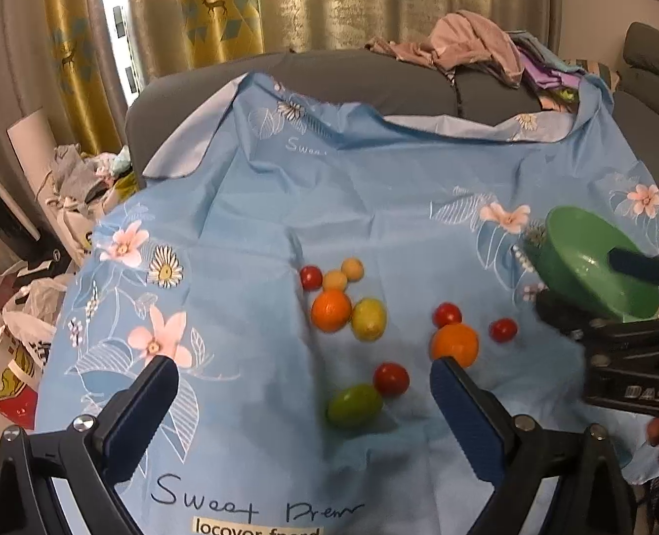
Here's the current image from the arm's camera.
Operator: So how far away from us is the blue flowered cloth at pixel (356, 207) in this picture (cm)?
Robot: 39.7 cm
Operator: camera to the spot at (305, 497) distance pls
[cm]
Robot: 18.1 cm
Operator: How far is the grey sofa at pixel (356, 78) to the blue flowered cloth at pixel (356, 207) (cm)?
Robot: 36.2 cm
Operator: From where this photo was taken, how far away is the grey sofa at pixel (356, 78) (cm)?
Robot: 55.7 cm
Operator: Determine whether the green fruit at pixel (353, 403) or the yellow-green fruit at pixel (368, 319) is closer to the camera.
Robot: the green fruit
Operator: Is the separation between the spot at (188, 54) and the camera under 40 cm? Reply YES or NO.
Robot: NO
